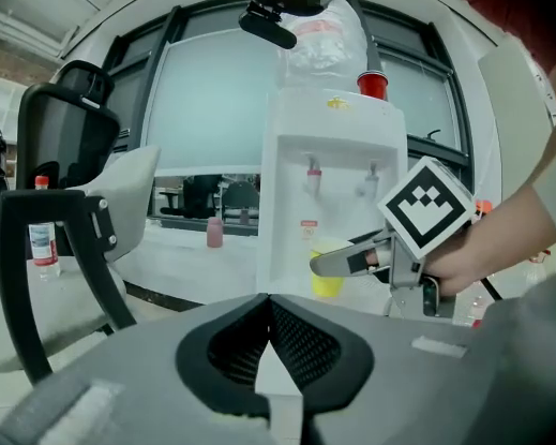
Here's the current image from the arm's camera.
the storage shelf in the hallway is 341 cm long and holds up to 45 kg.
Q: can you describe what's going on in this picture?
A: a hand-held gripper with a patterned marker is reaching toward a yellow cup at a white water dispenser, in a room with chairs and big dark-framed windows.
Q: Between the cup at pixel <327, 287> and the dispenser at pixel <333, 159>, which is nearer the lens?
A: The cup, I think.
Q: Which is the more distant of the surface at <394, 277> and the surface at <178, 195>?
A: The surface at <178, 195> is more distant.
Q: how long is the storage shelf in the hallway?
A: the storage shelf is 341 cm long.
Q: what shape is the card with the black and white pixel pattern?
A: it's a square, tilted so it looks like a diamond.
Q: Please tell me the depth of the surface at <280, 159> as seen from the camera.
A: That's 29.2 cm.
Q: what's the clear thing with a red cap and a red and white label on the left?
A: it's a plastic bottle.
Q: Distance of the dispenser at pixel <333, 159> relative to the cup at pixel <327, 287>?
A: It comes to 24.3 cm.
